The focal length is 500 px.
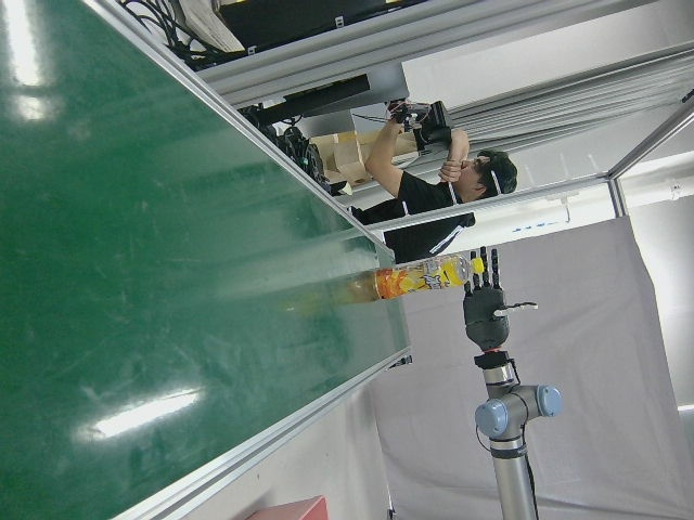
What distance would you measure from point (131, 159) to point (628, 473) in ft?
5.52

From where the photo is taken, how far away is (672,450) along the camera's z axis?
1.46 metres

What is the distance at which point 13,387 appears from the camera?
6.80 inches

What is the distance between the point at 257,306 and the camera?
400 millimetres

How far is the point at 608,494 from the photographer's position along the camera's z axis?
1.48m

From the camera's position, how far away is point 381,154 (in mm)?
1891

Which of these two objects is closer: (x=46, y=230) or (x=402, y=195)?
(x=46, y=230)

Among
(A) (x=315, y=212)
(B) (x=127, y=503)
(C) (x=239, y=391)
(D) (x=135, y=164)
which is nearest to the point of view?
(B) (x=127, y=503)

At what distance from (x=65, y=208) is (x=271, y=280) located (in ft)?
0.79

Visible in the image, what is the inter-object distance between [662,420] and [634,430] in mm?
82

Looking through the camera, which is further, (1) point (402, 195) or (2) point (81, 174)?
(1) point (402, 195)

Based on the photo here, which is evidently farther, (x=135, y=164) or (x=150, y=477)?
(x=135, y=164)

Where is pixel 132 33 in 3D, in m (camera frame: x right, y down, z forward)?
(-0.130, -0.137, 0.301)

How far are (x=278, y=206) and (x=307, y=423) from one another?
213 millimetres

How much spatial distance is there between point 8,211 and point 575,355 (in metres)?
1.62

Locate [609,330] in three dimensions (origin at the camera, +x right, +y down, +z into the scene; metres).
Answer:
(0.798, 0.218, 1.527)

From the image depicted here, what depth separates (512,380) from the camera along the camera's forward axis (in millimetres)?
1256

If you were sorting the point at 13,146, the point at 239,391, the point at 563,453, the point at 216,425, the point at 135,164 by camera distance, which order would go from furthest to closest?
the point at 563,453 → the point at 239,391 → the point at 216,425 → the point at 135,164 → the point at 13,146

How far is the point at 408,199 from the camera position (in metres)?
1.88

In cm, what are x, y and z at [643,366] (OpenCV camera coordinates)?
(88.6, 32.2, 150.0)

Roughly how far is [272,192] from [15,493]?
36.9 cm

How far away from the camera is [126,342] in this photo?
23.5 centimetres

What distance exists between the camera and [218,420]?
0.30 meters
